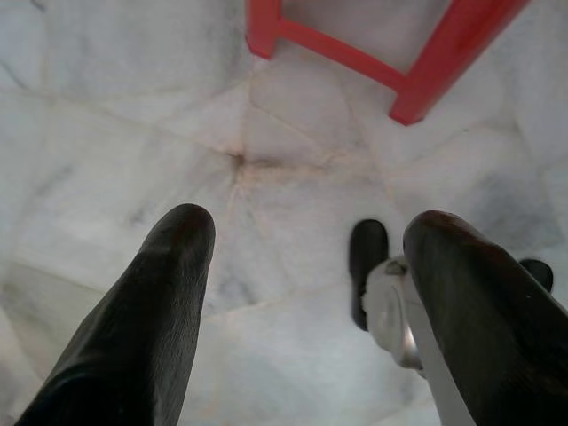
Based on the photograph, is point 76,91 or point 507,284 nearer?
point 507,284

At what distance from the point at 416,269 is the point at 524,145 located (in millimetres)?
663

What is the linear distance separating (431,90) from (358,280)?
0.33 metres

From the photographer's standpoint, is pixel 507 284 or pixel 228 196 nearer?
pixel 507 284

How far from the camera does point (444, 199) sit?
2.076 feet

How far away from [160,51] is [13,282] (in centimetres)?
51.1

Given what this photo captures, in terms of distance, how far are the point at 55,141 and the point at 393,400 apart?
0.78 metres

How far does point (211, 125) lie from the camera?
63.9 centimetres

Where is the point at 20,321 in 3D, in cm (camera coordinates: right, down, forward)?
(-50.5, 19.9, 67.0)

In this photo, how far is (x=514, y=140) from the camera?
62.5cm

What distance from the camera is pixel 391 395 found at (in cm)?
65.2

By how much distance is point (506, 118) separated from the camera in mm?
623

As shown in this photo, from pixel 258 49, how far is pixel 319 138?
18.3 cm

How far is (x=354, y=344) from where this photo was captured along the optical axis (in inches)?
25.53

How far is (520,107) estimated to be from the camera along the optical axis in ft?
2.04

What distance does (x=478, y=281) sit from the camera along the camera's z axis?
0.232 feet

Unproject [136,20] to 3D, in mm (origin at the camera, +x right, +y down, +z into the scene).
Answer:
(-273, -351, 633)

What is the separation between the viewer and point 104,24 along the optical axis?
2.088 feet

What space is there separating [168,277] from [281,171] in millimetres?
577

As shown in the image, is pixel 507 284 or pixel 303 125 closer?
pixel 507 284

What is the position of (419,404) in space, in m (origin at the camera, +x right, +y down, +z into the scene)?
(0.240, 0.344, 0.652)
